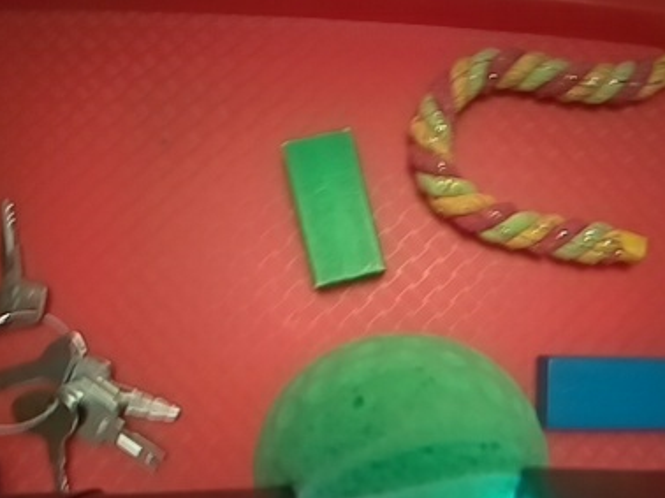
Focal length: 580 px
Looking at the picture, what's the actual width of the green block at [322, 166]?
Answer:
Around 3.0 cm
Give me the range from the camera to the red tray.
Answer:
Around 25.3 cm
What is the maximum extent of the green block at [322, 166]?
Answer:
Around 6.3 cm
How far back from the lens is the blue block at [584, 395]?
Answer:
Around 24.2 cm
